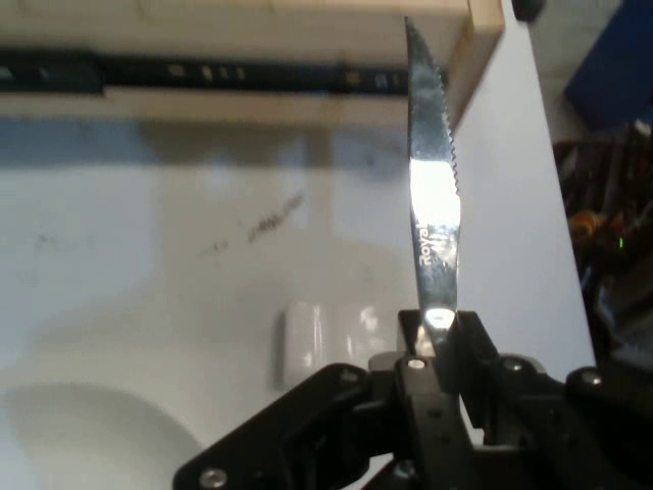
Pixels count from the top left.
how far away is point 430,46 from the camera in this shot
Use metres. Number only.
0.321
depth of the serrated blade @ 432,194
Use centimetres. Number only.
18.7
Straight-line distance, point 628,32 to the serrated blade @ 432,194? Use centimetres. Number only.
96.9
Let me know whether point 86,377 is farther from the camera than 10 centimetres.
Yes.
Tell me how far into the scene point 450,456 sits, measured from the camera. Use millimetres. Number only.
100
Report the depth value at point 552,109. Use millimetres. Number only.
1162
